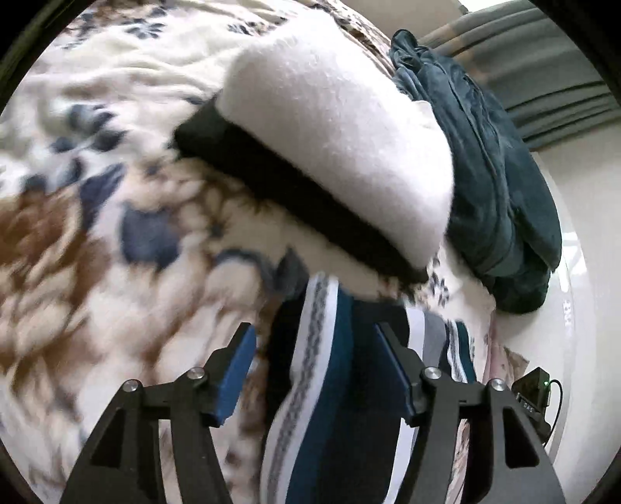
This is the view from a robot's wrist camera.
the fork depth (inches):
Not in view.
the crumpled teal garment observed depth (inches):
12.3
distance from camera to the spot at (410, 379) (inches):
2.9
